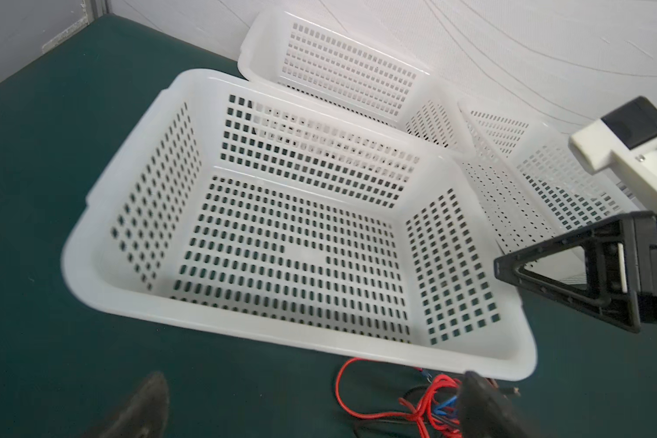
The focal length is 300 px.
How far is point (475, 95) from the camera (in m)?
0.597
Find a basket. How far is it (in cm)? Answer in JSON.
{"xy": [290, 216], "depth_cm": 37.3}
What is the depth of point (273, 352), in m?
0.277
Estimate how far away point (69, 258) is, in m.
0.168
